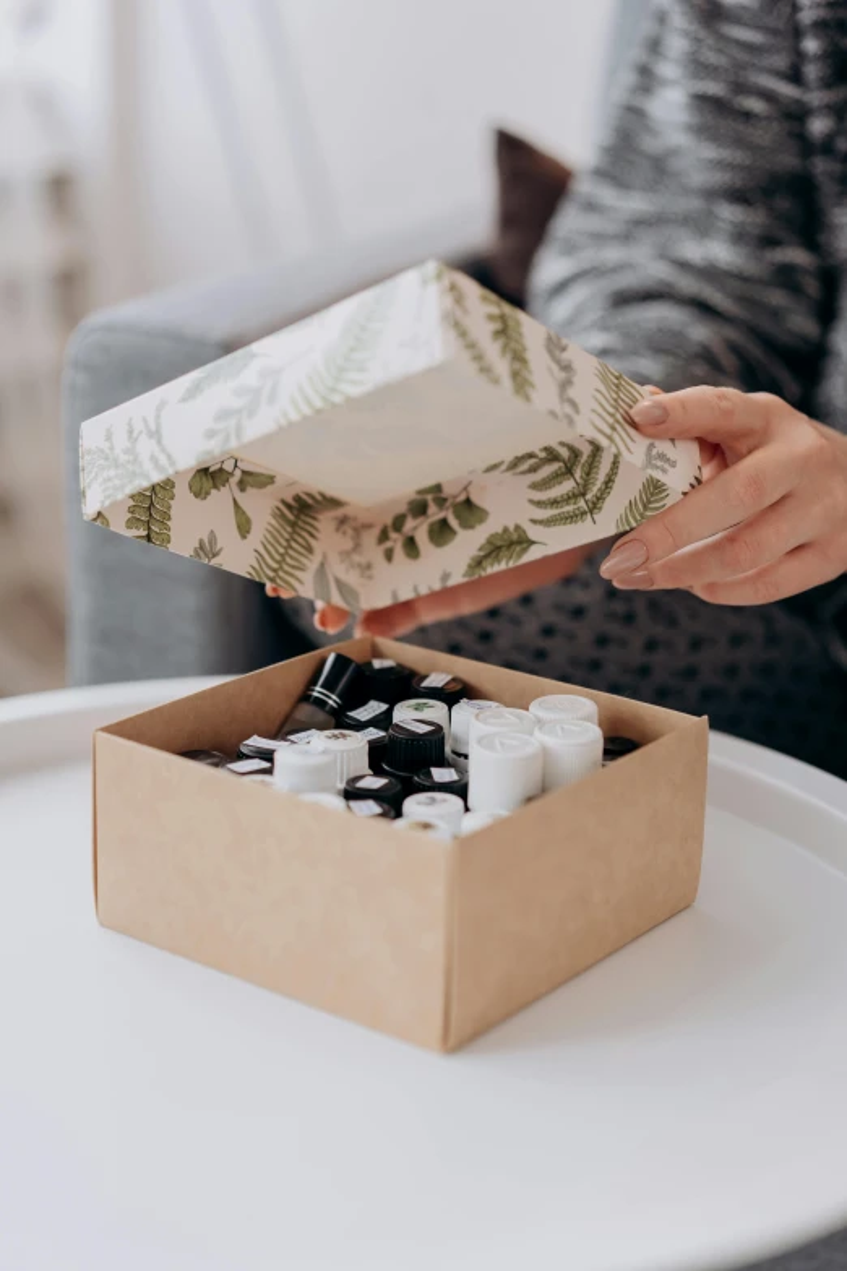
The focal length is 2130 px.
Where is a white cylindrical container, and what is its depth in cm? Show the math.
Location: (503, 771)
Edge pixels: (479, 810), (531, 716)
Apparent span = √((531 - 479)² + (810 - 716)²) = 107 px
Actual span ≈ 3.0 cm
Distance from the camera = focal length · actual span / apparent span = 2130 · 3.0 / 107 = 59.7 cm
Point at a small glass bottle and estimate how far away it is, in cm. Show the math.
Location: (323, 698)
Edge pixels: (278, 737), (354, 663)
Apparent span = √((354 - 278)² + (737 - 663)²) = 106 px
Actual span ≈ 3.4 cm
Distance from the camera = focal length · actual span / apparent span = 2130 · 3.4 / 106 = 68.3 cm
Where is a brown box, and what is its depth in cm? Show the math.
Location: (391, 882)
Edge pixels: (94, 848), (698, 872)
Apparent span = √((698 - 94)² + (872 - 848)²) = 604 px
Actual span ≈ 16.4 cm
Distance from the camera = focal length · actual span / apparent span = 2130 · 16.4 / 604 = 57.8 cm
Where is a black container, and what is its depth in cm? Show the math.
Location: (412, 750)
Edge pixels: (396, 778), (430, 721)
Apparent span = √((430 - 396)² + (778 - 721)²) = 66 px
Actual span ≈ 1.9 cm
Distance from the camera = focal length · actual span / apparent span = 2130 · 1.9 / 66 = 61.3 cm
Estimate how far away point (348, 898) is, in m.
0.559
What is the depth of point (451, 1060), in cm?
56.3
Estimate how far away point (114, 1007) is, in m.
0.586
